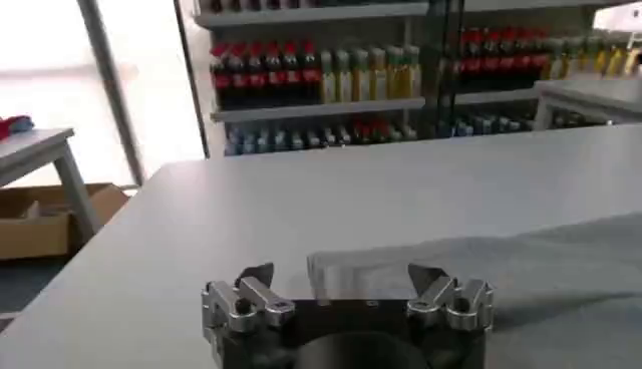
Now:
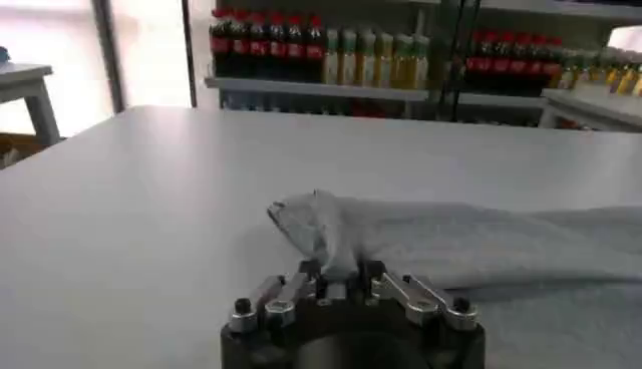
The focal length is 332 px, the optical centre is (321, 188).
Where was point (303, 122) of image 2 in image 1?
[317, 157]
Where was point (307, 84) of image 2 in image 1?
[308, 107]
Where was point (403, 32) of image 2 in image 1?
[393, 44]
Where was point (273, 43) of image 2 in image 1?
[271, 73]
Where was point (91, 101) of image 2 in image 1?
[103, 147]
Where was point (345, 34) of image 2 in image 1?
[338, 55]
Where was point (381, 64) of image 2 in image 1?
[376, 78]
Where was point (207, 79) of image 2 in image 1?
[213, 115]
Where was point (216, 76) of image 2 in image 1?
[221, 111]
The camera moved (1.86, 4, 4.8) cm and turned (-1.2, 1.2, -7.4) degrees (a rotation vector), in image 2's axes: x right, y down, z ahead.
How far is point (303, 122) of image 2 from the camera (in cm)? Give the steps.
Match in image 1: (317, 157)
Lens distortion: small
Without the rotation = (317, 157) rotated by (1.2, -1.2, 7.4) degrees = (315, 149)
Shift in y = 149 - 122 = 27 px
Pixels from centre = 149 - 188 = -39 px
Depth = (focal length × move down - pixels from centre × move ahead) / shift = (332 × 4 - (-39) × 4.8) / 27 = (1328 - (-187.2)) / 27 = 1515.2 / 27 = 56.1 cm
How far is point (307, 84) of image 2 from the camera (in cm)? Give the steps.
Match in image 1: (308, 107)
Lens distortion: small
Without the rotation = (308, 107) rotated by (1.2, -1.2, 7.4) degrees = (312, 98)
Shift in y = 98 - 84 = 14 px
Pixels from centre = 98 - 188 = -90 px
Depth = (focal length × move down - pixels from centre × move ahead) / shift = (332 × 4 - (-90) × 4.8) / 14 = (1328 - (-432)) / 14 = 1760 / 14 = 125.7 cm
